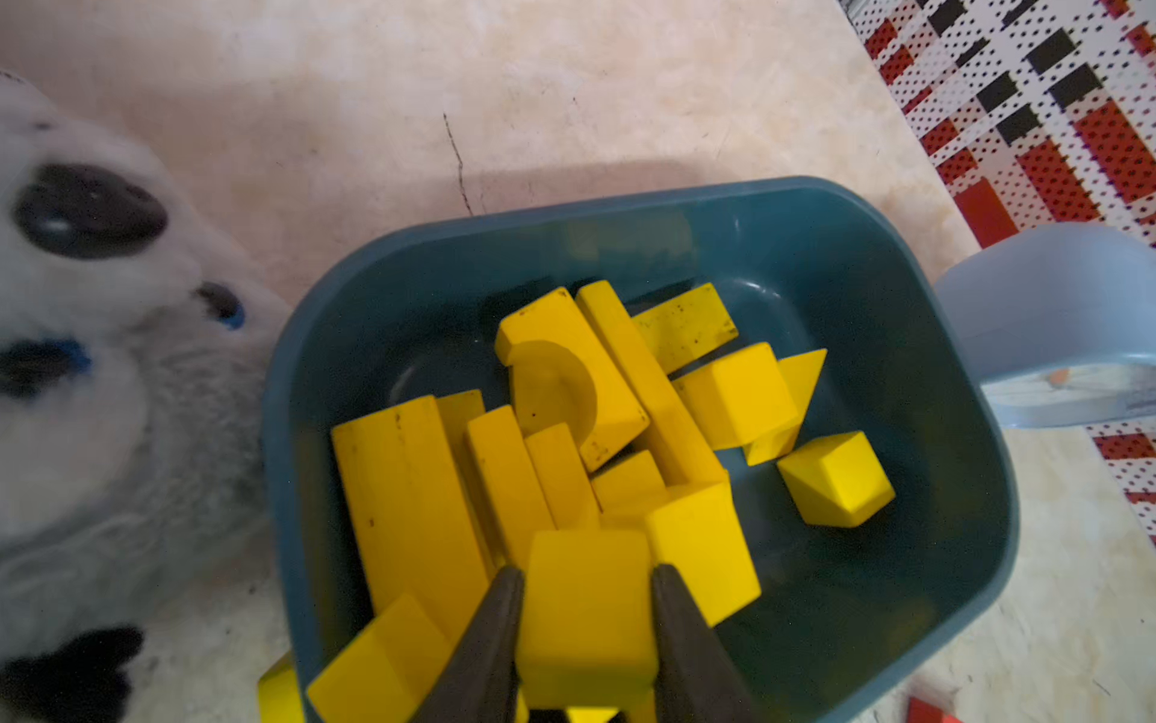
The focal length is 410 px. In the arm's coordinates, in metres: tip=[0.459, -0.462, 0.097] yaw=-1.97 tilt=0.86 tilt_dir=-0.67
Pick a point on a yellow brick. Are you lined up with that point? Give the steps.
Yellow brick: at (548, 337)
Where the gripper would land, going straight down: (584, 587)
Gap right in the image ≈ -0.004 m
Gap up in the image ≈ 0.070 m
Image right, in the arm's axes = (cos(yaw), sin(yaw)) = (cos(-1.97), sin(-1.97)) = (-0.389, -0.921)
Image up, in the arm's axes = (-sin(yaw), cos(yaw)) = (0.921, -0.389)
Move = gap right · image right + gap up · image up = -0.004 · (-0.389, -0.921) + 0.070 · (0.921, -0.389) = (0.066, -0.024) m
Goal = tip + move = (0.459, -0.462) + (0.066, -0.024) = (0.525, -0.486) m
Distance to move = √(0.066² + (-0.024)²) = 0.070 m
Lined up (within 0.02 m)? 0.070 ≥ 0.02, so no
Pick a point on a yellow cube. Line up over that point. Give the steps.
Yellow cube: at (736, 395)
Where the gripper would land, going straight down: (584, 587)
Gap right in the image ≈ 0.061 m
Gap up in the image ≈ 0.051 m
Image right, in the arm's axes = (cos(yaw), sin(yaw)) = (cos(-1.97), sin(-1.97)) = (-0.389, -0.921)
Image up, in the arm's axes = (-sin(yaw), cos(yaw)) = (0.921, -0.389)
Move = gap right · image right + gap up · image up = 0.061 · (-0.389, -0.921) + 0.051 · (0.921, -0.389) = (0.023, -0.076) m
Goal = tip + move = (0.459, -0.462) + (0.023, -0.076) = (0.482, -0.538) m
Distance to move = √(0.023² + (-0.076)²) = 0.079 m
Already lined up (within 0.02 m)? 0.079 ≥ 0.02, so no
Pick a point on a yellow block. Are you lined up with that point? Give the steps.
Yellow block: at (832, 473)
Where the gripper would land, going straight down: (584, 587)
Gap right in the image ≈ 0.127 m
Gap up in the image ≈ 0.030 m
Image right, in the arm's axes = (cos(yaw), sin(yaw)) = (cos(-1.97), sin(-1.97)) = (-0.389, -0.921)
Image up, in the arm's axes = (-sin(yaw), cos(yaw)) = (0.921, -0.389)
Move = gap right · image right + gap up · image up = 0.127 · (-0.389, -0.921) + 0.030 · (0.921, -0.389) = (-0.022, -0.129) m
Goal = tip + move = (0.459, -0.462) + (-0.022, -0.129) = (0.437, -0.591) m
Distance to move = √((-0.022)² + (-0.129)²) = 0.131 m
Lined up (within 0.02 m)? 0.131 ≥ 0.02, so no
